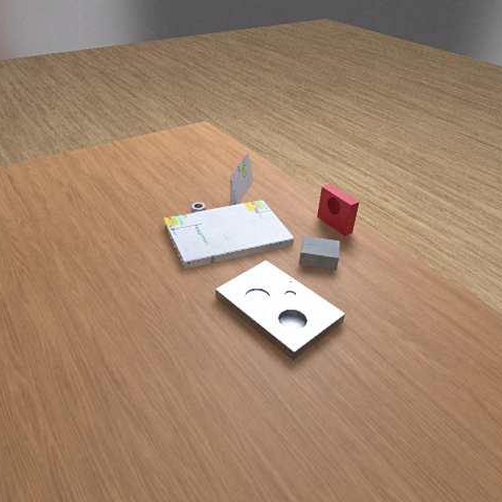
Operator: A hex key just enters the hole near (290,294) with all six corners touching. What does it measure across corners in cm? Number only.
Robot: 1.8
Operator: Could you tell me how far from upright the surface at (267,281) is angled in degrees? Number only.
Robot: 90
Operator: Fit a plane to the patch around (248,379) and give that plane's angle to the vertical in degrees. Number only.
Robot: 90
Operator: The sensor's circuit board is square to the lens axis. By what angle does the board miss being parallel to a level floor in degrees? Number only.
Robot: 53
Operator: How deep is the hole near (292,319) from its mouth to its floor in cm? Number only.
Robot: 1.4
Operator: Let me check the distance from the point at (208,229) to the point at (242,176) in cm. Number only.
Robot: 17.3
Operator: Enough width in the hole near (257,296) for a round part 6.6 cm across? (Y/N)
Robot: N
